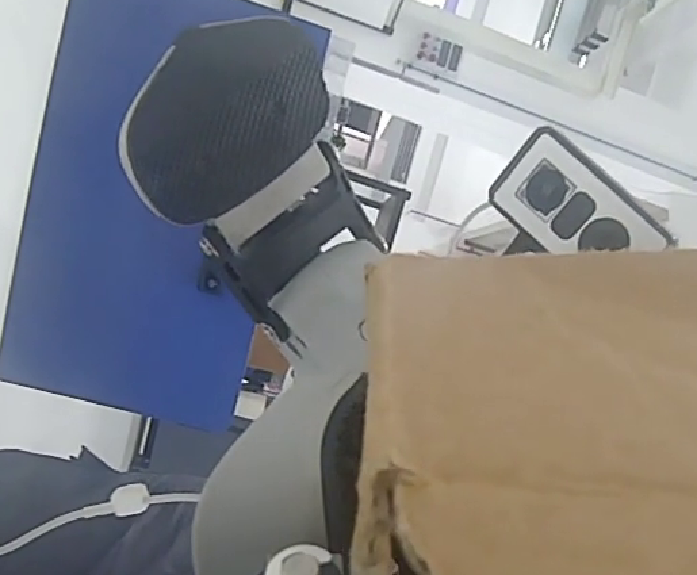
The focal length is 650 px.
How far is the surface at x=444, y=57 from where the picture was taken?
Answer: approximately 6.497 m
Between the surface at x=27, y=360 and the surface at x=149, y=309, what's the distance?
Answer: approximately 0.123 m
How far would I have to move to get from the surface at x=96, y=379 to the surface at x=444, y=119 in a straight line?
Answer: approximately 6.150 m
How far back from the lens is the surface at x=444, y=119?
Answer: approximately 6.455 m
Find the distance between the surface at x=144, y=571 and the camera.
Answer: approximately 0.793 m
In terms of distance to the camera, which is greater: the surface at x=27, y=360 or the surface at x=440, y=34?
Answer: the surface at x=440, y=34
At what distance from the camera does the surface at x=96, y=379 appear?
Answer: approximately 0.632 m
Looking at this photo, what's the depth of the surface at x=149, y=309?
Answer: approximately 0.639 m
